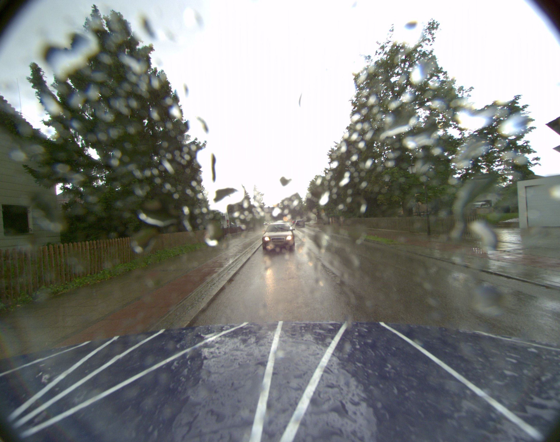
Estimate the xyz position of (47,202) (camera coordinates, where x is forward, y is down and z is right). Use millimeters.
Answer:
(8652, -925, -10272)

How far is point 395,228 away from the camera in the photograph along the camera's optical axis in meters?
15.0

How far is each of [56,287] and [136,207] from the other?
11.9 feet

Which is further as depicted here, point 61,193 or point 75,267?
point 61,193

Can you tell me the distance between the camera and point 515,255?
637cm

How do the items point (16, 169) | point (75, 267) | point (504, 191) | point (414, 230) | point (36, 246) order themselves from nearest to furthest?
point (75, 267) < point (16, 169) < point (36, 246) < point (414, 230) < point (504, 191)

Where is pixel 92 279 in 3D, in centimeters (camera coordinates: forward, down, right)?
(520, 150, -498)

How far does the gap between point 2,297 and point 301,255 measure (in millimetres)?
8276

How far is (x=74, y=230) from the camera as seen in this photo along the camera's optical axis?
8.07 metres

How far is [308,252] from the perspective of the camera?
10.0m

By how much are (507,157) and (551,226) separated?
16.9ft

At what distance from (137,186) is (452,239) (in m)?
14.6

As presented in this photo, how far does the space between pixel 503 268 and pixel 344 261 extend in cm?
428

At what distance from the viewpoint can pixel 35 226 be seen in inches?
321

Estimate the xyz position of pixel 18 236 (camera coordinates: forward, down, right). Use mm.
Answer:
(7675, 526, -10235)

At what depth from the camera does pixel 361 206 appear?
20.5 meters

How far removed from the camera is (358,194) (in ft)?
69.4

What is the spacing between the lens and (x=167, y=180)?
887 centimetres

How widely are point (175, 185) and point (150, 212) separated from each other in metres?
2.02

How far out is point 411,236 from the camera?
43.5 feet

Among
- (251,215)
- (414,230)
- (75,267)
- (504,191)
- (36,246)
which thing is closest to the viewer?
(75,267)

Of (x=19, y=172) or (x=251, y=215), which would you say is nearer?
(x=19, y=172)

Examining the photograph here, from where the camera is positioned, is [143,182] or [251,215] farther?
[251,215]
